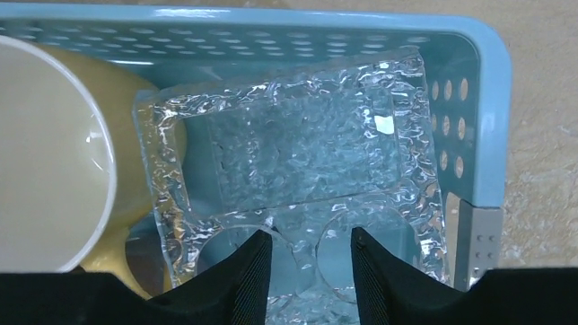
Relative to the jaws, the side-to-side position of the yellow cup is 0.10 m left.
